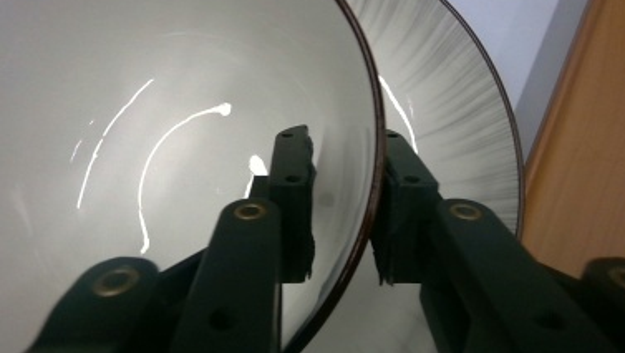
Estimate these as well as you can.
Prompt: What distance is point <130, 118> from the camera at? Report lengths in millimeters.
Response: 141 millimeters.

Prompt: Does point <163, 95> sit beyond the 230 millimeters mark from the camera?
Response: No.

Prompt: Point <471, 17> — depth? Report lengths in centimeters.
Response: 14.4 centimeters.

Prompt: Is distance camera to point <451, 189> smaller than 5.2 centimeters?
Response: No.

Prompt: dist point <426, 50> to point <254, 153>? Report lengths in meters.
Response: 0.068 meters.

